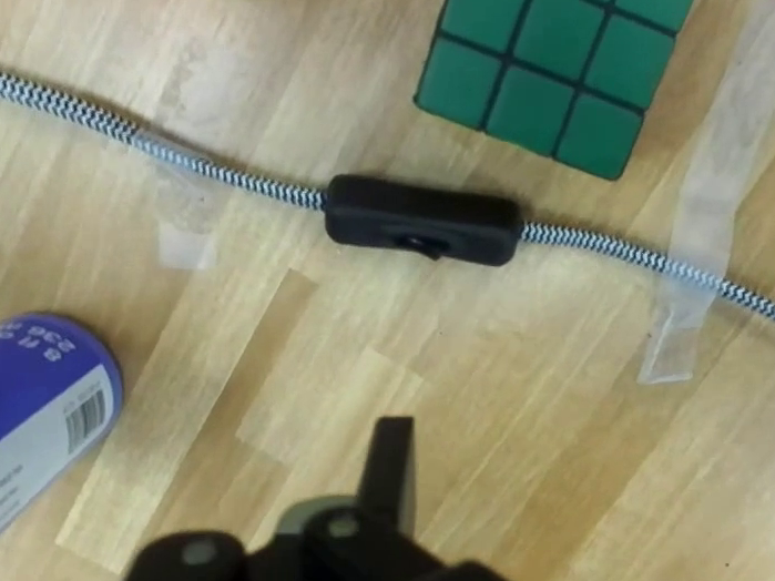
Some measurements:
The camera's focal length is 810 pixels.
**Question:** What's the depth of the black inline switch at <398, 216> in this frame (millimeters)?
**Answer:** Its depth is about 240 mm.

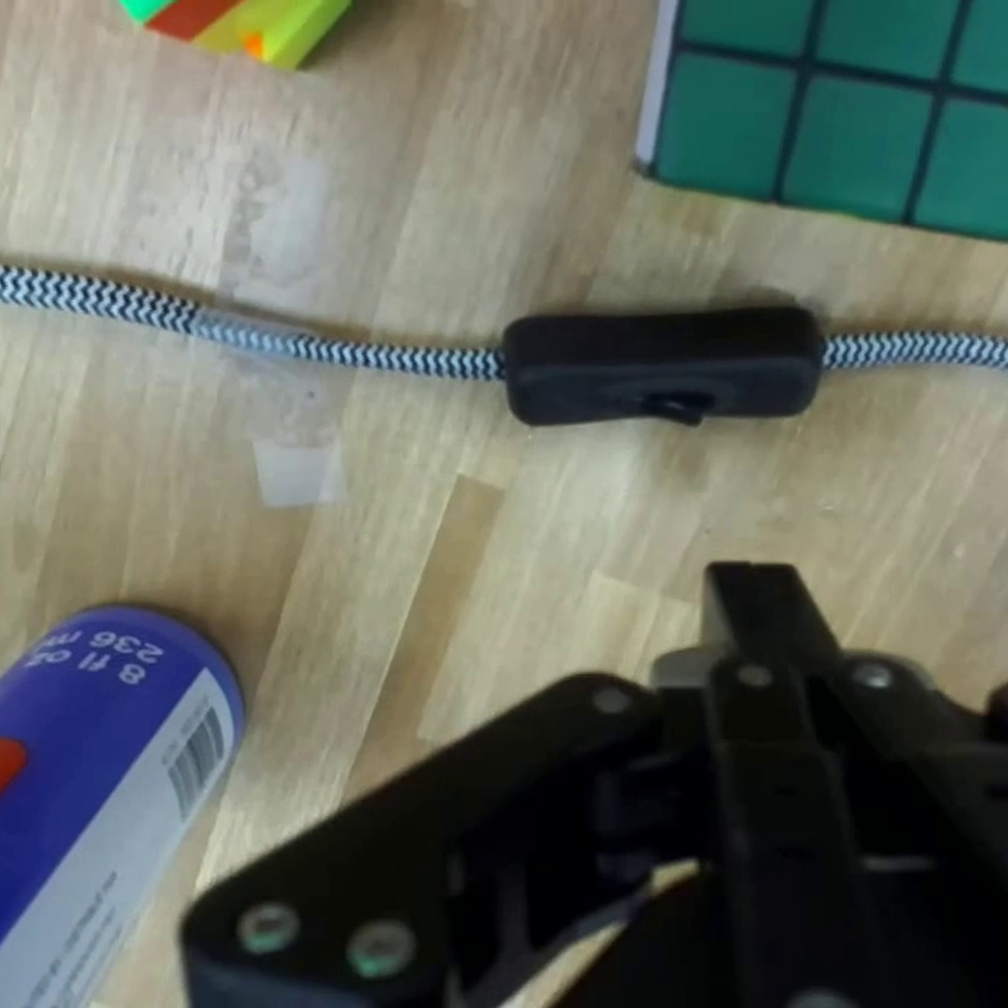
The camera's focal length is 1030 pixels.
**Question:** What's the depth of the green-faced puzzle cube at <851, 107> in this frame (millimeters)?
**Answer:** Its depth is about 138 mm.

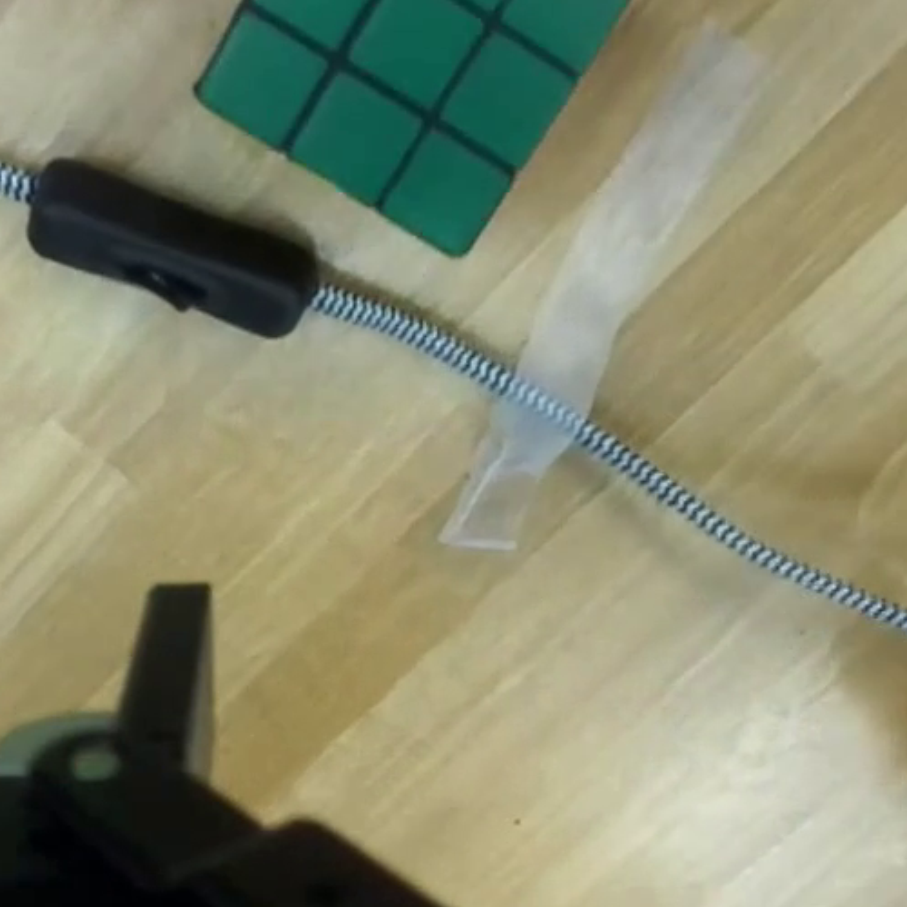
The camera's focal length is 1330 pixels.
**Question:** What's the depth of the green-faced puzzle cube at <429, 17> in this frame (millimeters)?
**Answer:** Its depth is about 219 mm.

